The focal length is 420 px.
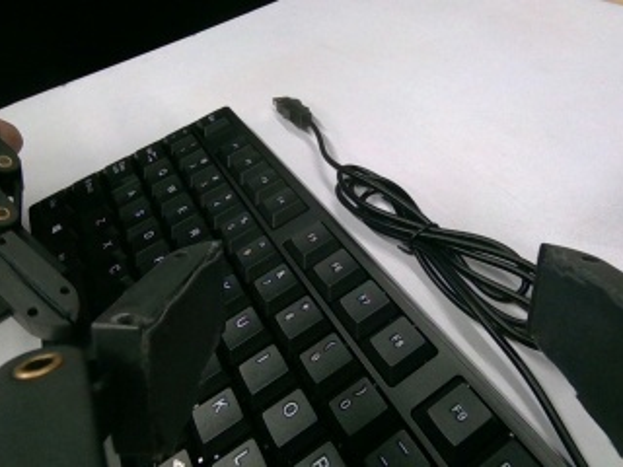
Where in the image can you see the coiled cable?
[429,238]

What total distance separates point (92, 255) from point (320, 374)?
129 mm

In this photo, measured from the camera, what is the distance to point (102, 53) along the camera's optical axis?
1.499 ft

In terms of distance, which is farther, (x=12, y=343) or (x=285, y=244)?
(x=12, y=343)

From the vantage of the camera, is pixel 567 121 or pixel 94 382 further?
pixel 567 121

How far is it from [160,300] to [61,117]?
1.112ft

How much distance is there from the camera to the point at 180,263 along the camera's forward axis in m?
0.084

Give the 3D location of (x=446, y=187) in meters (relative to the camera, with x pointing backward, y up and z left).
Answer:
(-0.207, 0.023, -0.067)

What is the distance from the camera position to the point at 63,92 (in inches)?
14.86

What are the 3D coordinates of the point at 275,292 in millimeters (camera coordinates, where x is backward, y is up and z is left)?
(-160, -22, 13)

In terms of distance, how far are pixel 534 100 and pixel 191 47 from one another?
0.297 m

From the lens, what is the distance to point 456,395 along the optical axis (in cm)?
11.9

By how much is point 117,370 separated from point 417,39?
0.319m

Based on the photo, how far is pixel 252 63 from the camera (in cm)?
34.4

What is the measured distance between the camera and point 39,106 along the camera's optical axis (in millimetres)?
366

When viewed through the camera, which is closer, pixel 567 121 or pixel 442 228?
pixel 442 228

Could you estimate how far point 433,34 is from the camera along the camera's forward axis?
1.035 ft

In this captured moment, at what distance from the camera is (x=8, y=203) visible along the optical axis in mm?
161
